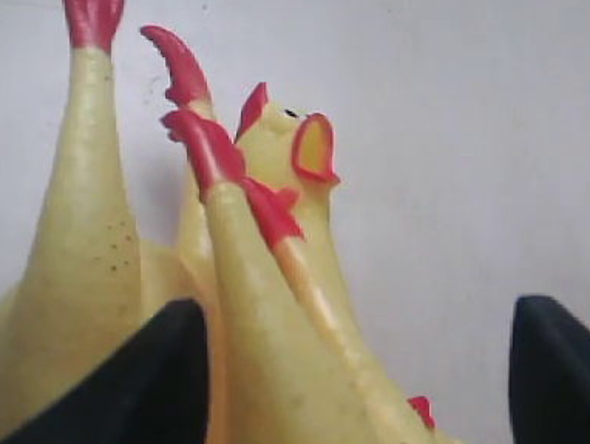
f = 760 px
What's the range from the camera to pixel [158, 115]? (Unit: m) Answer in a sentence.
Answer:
Pixel [158, 115] sits about 0.372 m away.
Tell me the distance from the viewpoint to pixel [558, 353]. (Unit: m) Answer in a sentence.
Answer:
It's 0.095 m away.
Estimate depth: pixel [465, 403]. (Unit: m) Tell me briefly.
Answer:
Approximately 0.330 m.
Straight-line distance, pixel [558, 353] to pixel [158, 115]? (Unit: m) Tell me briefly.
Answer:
About 0.302 m, straight-line.
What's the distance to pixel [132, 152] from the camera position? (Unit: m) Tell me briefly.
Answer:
Approximately 0.359 m.
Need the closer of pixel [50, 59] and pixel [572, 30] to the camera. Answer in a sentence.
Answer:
Pixel [50, 59] is nearer.
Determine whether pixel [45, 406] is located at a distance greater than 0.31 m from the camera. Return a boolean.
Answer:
False
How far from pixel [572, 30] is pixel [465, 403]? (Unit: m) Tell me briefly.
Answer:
Looks like 0.267 m.
